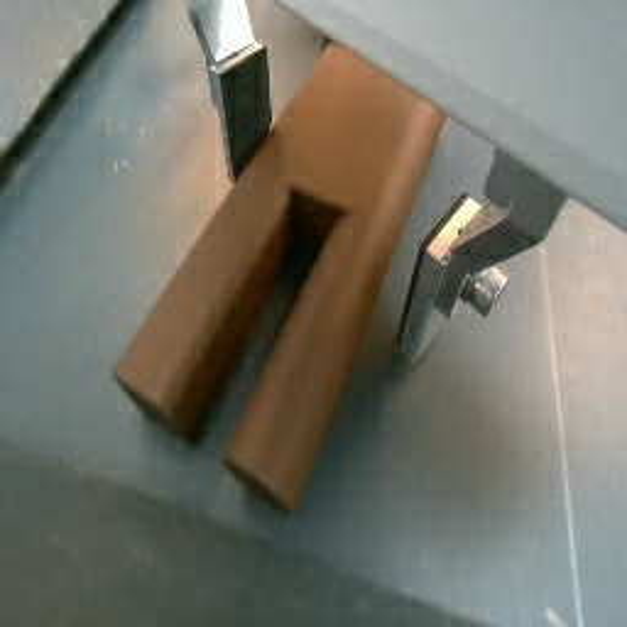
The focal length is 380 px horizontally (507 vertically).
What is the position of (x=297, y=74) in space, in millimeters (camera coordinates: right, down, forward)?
(-5, -101, 215)

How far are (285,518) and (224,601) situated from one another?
0.105ft

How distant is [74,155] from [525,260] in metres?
0.216

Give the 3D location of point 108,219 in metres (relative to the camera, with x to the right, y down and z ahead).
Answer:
(-0.090, -0.032, 0.174)

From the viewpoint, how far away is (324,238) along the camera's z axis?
0.163 meters

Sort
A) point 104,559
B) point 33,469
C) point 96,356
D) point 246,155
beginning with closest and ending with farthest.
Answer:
point 104,559, point 33,469, point 96,356, point 246,155

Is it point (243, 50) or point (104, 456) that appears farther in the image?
point (243, 50)

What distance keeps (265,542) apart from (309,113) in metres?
0.132

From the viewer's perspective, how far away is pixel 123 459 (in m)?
0.126

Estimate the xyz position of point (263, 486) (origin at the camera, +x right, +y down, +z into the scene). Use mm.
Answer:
(-11, 34, 100)

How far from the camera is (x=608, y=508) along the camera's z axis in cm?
11.1

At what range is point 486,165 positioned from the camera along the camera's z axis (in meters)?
0.176

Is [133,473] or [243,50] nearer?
[133,473]

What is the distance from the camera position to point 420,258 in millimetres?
120

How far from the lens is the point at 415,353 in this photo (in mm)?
128

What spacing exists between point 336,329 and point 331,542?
47mm

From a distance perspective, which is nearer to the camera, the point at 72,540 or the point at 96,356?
the point at 72,540

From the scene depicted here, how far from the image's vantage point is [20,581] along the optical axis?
8.1 cm

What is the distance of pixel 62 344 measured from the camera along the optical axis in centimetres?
14.6

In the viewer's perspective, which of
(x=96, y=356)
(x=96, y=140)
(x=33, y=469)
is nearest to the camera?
(x=33, y=469)

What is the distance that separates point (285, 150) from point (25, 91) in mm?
145

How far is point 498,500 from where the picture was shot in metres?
0.114
